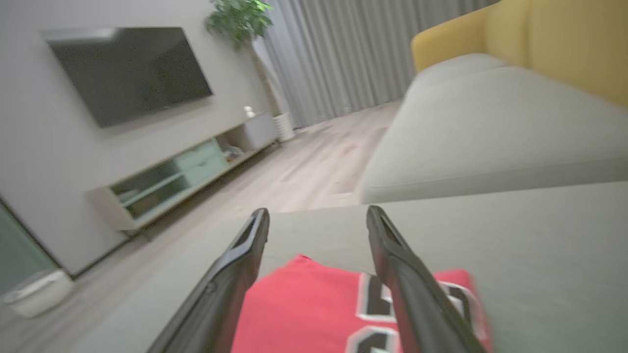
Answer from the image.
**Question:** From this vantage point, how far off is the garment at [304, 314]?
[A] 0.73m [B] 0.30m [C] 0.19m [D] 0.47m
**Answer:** [C]

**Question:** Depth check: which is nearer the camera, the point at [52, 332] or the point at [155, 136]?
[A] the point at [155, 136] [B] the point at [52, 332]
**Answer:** [B]

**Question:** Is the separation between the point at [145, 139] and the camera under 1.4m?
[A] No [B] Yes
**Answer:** [A]

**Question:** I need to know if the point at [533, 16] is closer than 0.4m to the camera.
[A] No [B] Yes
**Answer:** [A]

